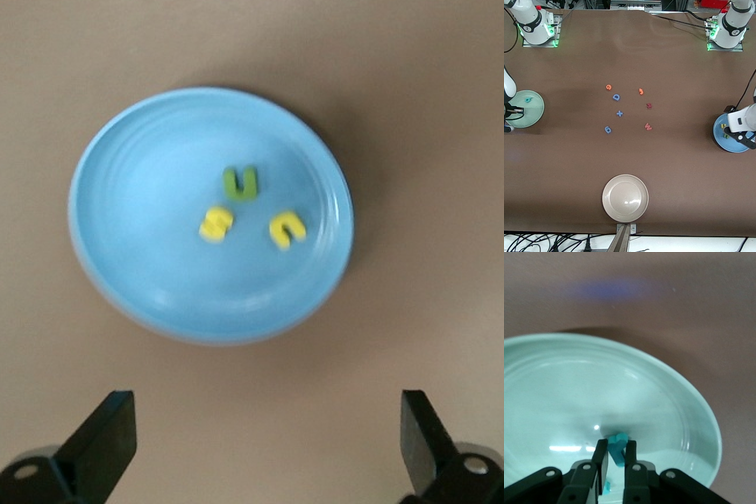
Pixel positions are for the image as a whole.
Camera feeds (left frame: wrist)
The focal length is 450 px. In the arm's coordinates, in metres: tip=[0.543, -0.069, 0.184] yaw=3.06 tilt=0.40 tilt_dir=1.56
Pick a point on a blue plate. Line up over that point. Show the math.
Blue plate: at (131, 271)
Where the gripper would land: (275, 196)
Offset right in the image ≈ -0.112 m
Offset up in the image ≈ -0.054 m
Image right, in the arm's axes = (cos(yaw), sin(yaw)) = (cos(3.06), sin(3.06)) = (-0.997, 0.082)
Image up, in the arm's axes = (-sin(yaw), cos(yaw)) = (-0.082, -0.997)
Move = offset right × image right + offset up × image up = -0.112 × (-0.997, 0.082) + (-0.054) × (-0.082, -0.997) = (0.116, 0.045) m
Goal = tip + move = (0.543, -0.069) + (0.116, 0.045) = (0.659, -0.024) m
Length of the move = √(0.116² + 0.045²) = 0.124 m
Lined up to begin with (within 0.02 m)? 0.124 ≥ 0.02, so no
